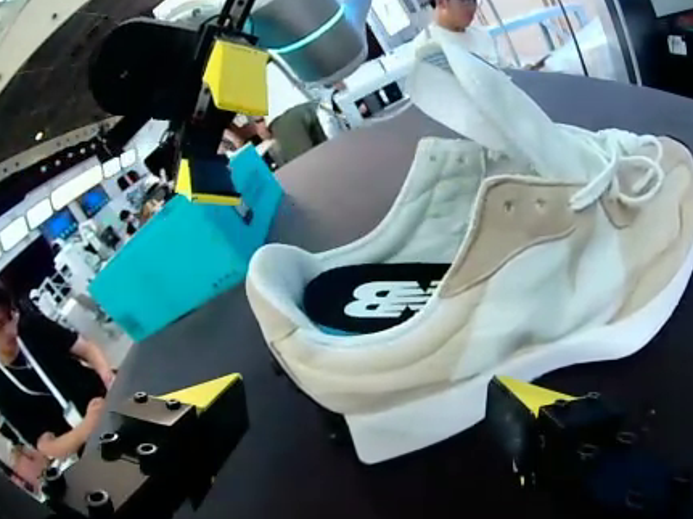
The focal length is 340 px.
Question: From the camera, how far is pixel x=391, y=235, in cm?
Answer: Looks like 18.1 centimetres.

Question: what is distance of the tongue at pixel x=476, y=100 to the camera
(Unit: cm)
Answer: Approximately 10.0 centimetres.

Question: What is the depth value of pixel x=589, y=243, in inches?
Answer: Roughly 4.6 inches from the viewpoint.

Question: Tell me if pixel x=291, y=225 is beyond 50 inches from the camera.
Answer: No

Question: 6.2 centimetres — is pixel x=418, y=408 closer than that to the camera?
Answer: No

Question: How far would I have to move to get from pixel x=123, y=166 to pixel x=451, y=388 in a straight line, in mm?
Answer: Looks like 6699 millimetres.

